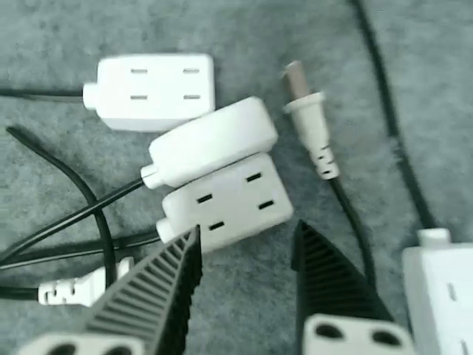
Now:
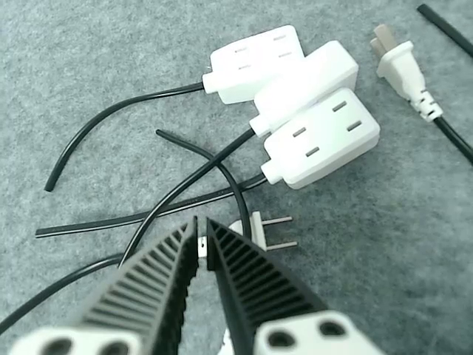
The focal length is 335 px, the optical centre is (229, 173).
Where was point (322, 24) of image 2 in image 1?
[238, 29]
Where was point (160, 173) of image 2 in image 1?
[10, 185]
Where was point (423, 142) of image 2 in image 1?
[312, 198]
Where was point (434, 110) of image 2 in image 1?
[330, 170]
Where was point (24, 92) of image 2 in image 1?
out of view
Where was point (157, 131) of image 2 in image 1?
[10, 129]
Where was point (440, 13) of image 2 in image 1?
[366, 50]
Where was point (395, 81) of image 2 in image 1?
[298, 129]
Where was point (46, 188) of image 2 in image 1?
out of view
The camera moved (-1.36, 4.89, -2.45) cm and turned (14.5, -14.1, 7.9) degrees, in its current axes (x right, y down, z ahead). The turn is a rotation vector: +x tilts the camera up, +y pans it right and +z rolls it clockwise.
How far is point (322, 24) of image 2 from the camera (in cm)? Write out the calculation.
Same point in image 1: (238, 29)
Lens distortion: small
With the camera's turn undone = (238, 29) rotated by (-14.5, 14.1, -7.9) degrees = (305, 113)
Shift in y = 113 - 24 = 89 px
Pixels from centre = 113 - 173 = -60 px
Depth = (focal length · move down - pixels from centre · move ahead) / shift = (335 · 4.89 - (-60) · (-2.45)) / 89 = (1638.15 - 147) / 89 = 1491.15 / 89 = 16.8 cm
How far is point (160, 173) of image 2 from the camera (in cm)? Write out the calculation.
Same point in image 1: (10, 185)
Lens distortion: small
With the camera's turn undone = (10, 185) rotated by (-14.5, 14.1, -7.9) degrees = (115, 289)
Shift in y = 289 - 173 = 116 px
Pixels from centre = 289 - 173 = 116 px
Depth = (focal length · move down - pixels from centre · move ahead) / shift = (335 · 4.89 - 116 · (-2.45)) / 116 = (1638.15 - (-284.2)) / 116 = 1922.35 / 116 = 16.6 cm
